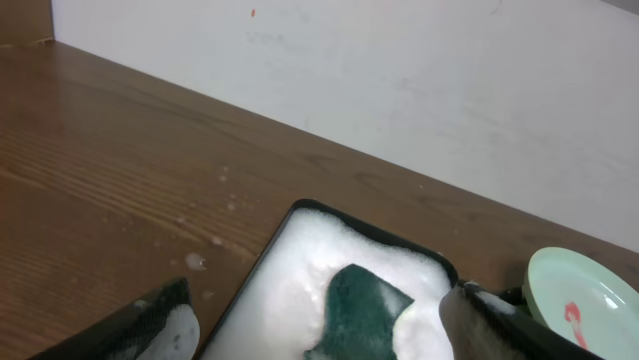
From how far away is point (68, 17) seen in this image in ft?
1.92

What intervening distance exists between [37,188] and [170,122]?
212 mm

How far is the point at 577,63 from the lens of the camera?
0.52 m

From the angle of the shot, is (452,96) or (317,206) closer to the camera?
(317,206)

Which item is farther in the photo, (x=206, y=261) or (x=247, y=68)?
(x=247, y=68)

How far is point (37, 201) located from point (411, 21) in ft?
1.76

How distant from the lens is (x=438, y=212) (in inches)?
20.86

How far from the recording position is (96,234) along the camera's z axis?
0.941 ft

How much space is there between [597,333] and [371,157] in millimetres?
405

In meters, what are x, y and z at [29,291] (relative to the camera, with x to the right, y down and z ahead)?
(-0.210, 0.079, 0.230)

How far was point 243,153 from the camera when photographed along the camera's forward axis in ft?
1.59

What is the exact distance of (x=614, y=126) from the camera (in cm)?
55.4

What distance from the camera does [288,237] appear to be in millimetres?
317

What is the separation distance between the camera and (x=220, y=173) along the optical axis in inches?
16.72

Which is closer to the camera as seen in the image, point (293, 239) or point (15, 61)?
point (293, 239)

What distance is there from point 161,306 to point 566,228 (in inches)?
30.89

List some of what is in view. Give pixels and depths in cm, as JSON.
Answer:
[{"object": "sponge", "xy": [361, 307], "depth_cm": 27.4}]

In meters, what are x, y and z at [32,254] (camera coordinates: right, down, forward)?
(-0.228, 0.058, 0.253)
